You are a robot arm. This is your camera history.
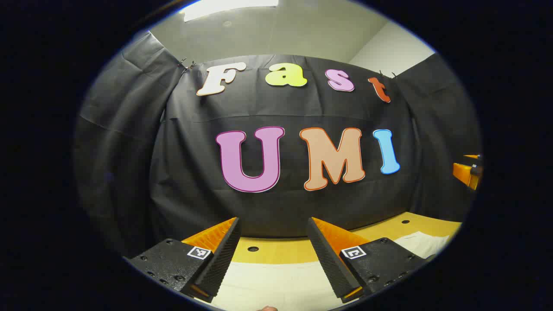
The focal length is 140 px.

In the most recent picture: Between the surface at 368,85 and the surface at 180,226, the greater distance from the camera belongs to the surface at 368,85.
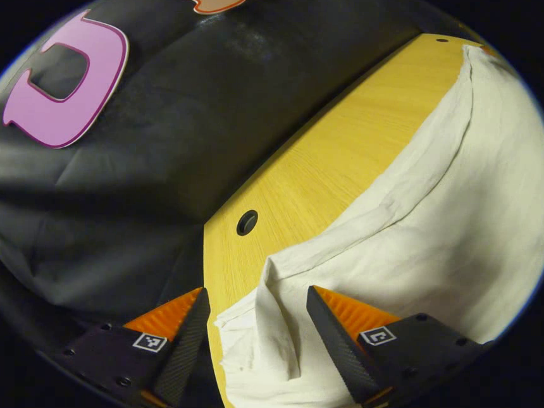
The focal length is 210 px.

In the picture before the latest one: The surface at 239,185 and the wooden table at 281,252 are 40.1 centimeters apart.
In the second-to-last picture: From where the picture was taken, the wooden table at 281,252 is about 47.8 centimeters away.
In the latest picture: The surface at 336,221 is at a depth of 20.6 centimeters.
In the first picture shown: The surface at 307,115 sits 60.0 centimeters from the camera.
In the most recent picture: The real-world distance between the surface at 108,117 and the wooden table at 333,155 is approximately 37.3 centimeters.
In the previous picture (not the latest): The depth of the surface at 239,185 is 57.5 centimeters.
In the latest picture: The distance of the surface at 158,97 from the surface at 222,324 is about 39.8 centimeters.
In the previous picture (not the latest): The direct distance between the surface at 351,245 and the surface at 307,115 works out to 60.9 centimeters.
